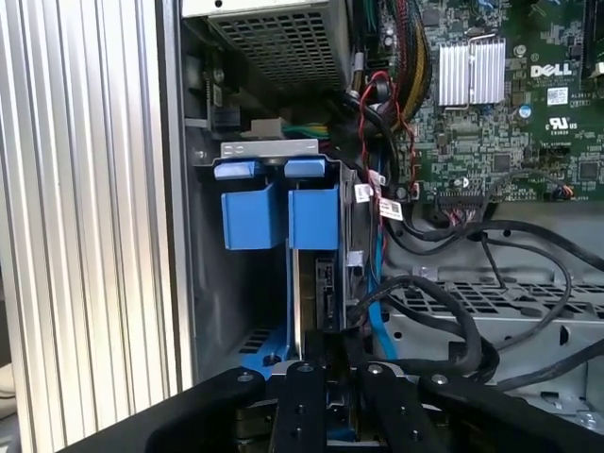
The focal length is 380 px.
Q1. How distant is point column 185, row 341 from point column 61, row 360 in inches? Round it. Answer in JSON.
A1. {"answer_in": 12}

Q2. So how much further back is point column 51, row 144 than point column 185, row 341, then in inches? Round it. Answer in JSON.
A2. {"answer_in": 7}

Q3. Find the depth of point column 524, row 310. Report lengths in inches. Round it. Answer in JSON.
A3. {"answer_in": 9}

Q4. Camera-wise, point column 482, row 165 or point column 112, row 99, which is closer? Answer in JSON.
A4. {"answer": "point column 482, row 165"}

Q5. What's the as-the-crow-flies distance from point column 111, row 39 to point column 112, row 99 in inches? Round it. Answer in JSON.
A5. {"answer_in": 2}

